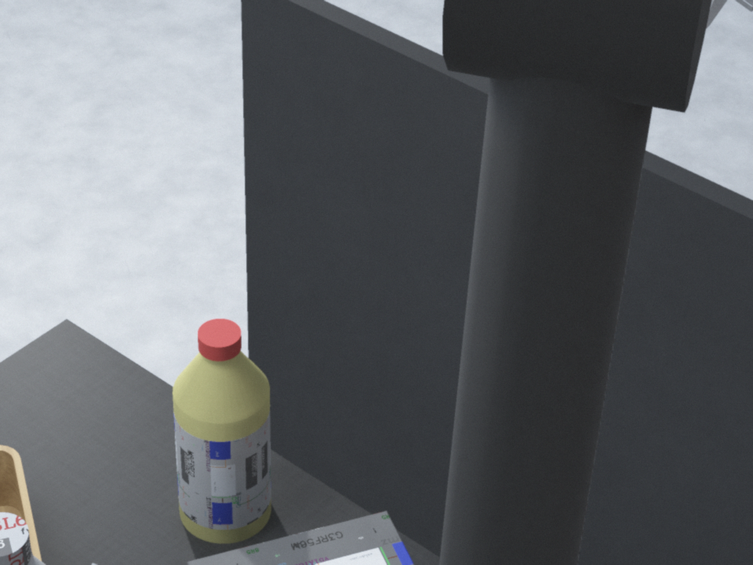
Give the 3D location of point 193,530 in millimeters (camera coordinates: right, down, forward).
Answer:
(-135, 183, 1308)

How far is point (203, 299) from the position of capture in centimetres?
271.8

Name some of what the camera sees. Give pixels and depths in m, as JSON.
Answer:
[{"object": "bottle", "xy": [223, 439], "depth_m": 1.237}]

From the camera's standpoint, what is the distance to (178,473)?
1.291 metres

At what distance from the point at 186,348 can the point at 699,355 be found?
1.379 metres

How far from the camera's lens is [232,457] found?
1250mm

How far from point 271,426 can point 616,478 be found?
1.437ft

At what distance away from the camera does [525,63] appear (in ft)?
1.987

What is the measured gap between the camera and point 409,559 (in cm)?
118.9

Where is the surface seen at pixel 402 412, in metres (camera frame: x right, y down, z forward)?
(0.024, 0.120, 1.645)

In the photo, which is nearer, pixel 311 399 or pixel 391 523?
pixel 391 523

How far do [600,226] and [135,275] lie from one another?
216.0 centimetres

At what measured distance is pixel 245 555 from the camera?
46.74 inches

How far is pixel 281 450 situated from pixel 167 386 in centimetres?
39.7

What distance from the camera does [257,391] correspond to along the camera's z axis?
1.240 meters

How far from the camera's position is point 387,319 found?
1593mm

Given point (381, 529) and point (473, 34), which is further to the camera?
point (381, 529)

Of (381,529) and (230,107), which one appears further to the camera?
(230,107)
